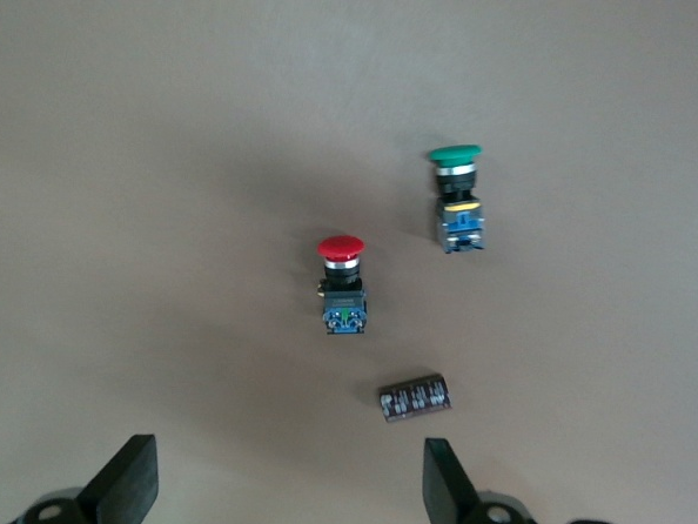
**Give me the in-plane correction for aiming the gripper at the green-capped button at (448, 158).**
right by 10.3 centimeters, up by 13.1 centimeters

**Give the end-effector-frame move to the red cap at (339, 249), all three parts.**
right by 2.4 centimeters, up by 6.3 centimeters, forward by 20.7 centimeters

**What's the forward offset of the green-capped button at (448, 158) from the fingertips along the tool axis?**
around 18.3 centimeters

